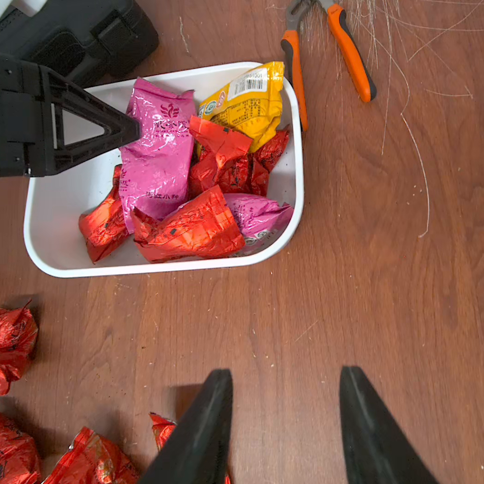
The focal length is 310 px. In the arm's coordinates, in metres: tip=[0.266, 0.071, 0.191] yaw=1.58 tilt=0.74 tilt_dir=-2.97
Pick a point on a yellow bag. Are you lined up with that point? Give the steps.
Yellow bag: pixel (243, 107)
Going straight down, the gripper lands at: (320, 333)
Error right in the picture ≈ -0.054 m
Error up in the picture ≈ 0.165 m
Picture right, in the arm's axes = (cos(yaw), sin(yaw)) = (cos(1.58), sin(1.58)) = (-0.009, 1.000)
Picture up, in the arm's axes = (-sin(yaw), cos(yaw)) = (-1.000, -0.009)
Move = error right × picture right + error up × picture up = -0.054 × (-0.009, 1.000) + 0.165 × (-1.000, -0.009) = (-0.165, -0.055) m
Goal = tip + move = (0.266, 0.071) + (-0.165, -0.055) = (0.101, 0.016) m
Length of the move = √((-0.165)² + (-0.055)²) = 0.174 m
Lined up (within 0.02 m)? 0.174 ≥ 0.02, so no
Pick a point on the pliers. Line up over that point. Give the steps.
Pliers: pixel (339, 36)
Going straight down, the gripper lands at: (320, 333)
Error right in the picture ≈ 0.026 m
Error up in the picture ≈ 0.271 m
Picture right, in the arm's axes = (cos(yaw), sin(yaw)) = (cos(1.58), sin(1.58)) = (-0.009, 1.000)
Picture up, in the arm's axes = (-sin(yaw), cos(yaw)) = (-1.000, -0.009)
Move = error right × picture right + error up × picture up = 0.026 × (-0.009, 1.000) + 0.271 × (-1.000, -0.009) = (-0.271, 0.024) m
Goal = tip + move = (0.266, 0.071) + (-0.271, 0.024) = (-0.005, 0.095) m
Length of the move = √((-0.271)² + 0.024²) = 0.272 m
Lined up already (within 0.02 m)? 0.272 ≥ 0.02, so no
